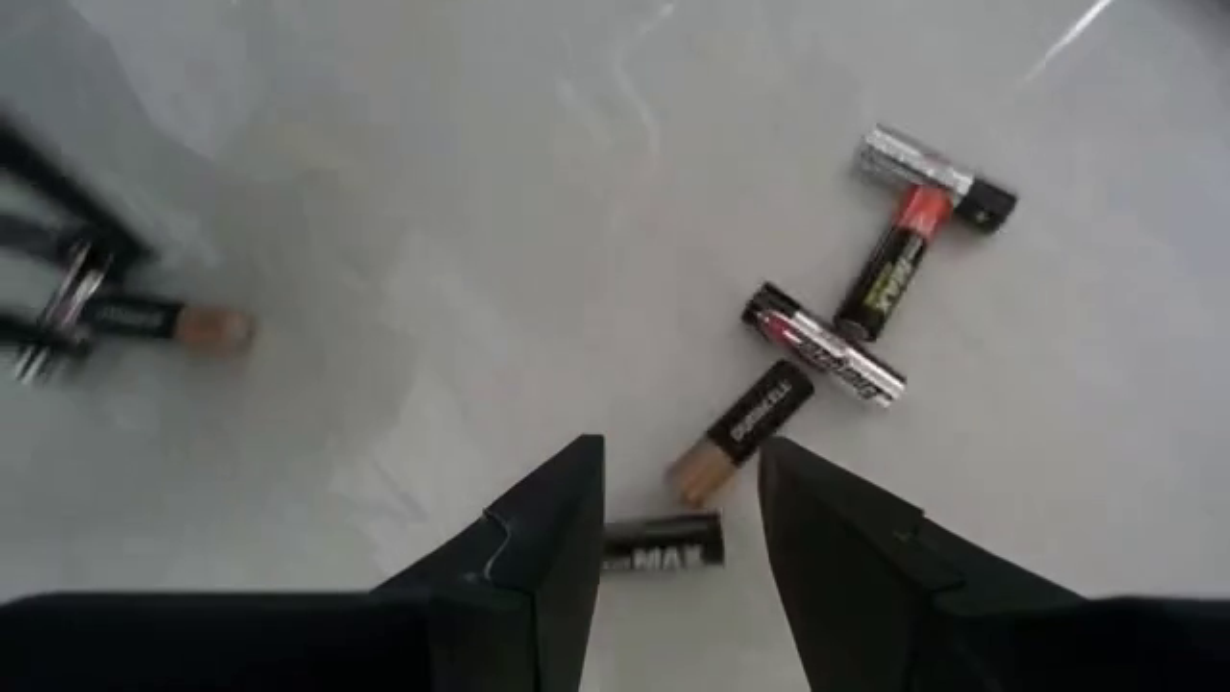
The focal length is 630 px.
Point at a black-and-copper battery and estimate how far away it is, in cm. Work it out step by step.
Location: (667, 544)
Opposite edges: (660, 517), (665, 569)
Size in pixels = √((665 - 660)² + (569 - 517)²) = 52 px
Actual size ≈ 1.3 cm
Distance = focal length × actual size / size in pixels = 630 × 1.3 / 52 = 15.8 cm
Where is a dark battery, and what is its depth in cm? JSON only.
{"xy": [886, 275], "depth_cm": 18.0}
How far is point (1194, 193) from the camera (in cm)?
19.5
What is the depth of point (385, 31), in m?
0.231
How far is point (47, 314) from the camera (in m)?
0.196
